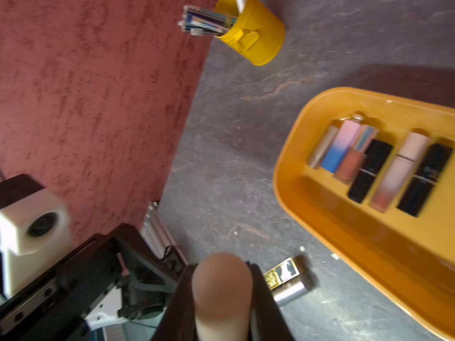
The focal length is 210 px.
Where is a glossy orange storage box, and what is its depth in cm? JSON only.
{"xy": [438, 260], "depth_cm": 22.0}
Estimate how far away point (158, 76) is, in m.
0.642
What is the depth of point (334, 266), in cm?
29.5
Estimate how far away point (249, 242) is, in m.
0.409
